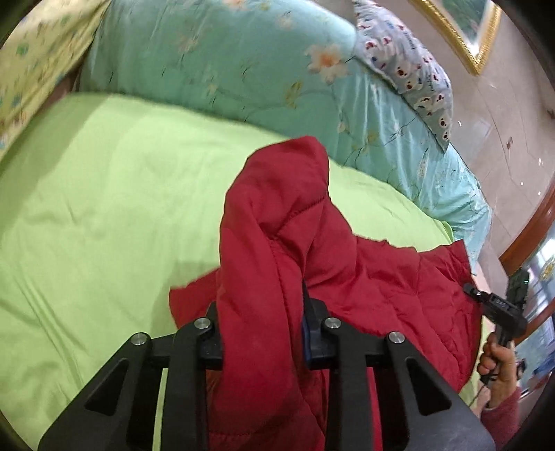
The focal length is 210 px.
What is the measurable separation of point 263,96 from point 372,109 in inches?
11.54

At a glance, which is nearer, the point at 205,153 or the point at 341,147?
the point at 205,153

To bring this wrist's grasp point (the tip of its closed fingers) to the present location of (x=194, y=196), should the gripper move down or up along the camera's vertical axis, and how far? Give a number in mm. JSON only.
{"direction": "up", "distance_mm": 80}

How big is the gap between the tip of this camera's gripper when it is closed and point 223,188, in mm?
235

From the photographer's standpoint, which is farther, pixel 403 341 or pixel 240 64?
pixel 240 64

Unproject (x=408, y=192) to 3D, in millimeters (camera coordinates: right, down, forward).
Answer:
(531, -129, 670)

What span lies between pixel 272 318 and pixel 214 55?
0.48 m

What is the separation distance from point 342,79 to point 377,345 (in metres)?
0.53

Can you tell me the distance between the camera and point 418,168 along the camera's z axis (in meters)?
0.62

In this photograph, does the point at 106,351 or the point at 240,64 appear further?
the point at 240,64

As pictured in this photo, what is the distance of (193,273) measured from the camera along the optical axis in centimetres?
23.0

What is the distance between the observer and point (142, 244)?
0.717 ft

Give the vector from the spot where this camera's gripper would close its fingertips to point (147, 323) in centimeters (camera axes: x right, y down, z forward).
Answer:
(-11.7, 6.0, 3.9)

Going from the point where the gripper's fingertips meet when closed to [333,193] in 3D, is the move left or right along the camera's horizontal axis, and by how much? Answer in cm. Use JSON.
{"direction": "right", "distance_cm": 15.2}

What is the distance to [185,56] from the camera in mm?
320

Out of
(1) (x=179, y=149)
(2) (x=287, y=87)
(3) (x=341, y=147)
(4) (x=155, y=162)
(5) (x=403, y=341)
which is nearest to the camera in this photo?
(5) (x=403, y=341)

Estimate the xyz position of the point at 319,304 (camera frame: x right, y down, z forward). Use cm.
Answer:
(2.4, 3.6, 9.3)

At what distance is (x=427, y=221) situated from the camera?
27.17 inches

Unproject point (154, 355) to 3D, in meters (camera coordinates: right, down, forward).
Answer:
(-0.042, 0.047, 0.060)

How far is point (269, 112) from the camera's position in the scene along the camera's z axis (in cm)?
44.4

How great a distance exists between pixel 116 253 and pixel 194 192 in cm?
14.9

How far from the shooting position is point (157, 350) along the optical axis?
0.207 feet

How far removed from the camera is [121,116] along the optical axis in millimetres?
314

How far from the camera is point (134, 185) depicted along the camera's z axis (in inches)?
10.29

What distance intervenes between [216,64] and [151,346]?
1.583 feet

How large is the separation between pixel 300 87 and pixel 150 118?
0.33m

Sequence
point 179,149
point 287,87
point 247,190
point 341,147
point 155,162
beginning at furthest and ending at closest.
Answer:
point 341,147, point 287,87, point 179,149, point 155,162, point 247,190
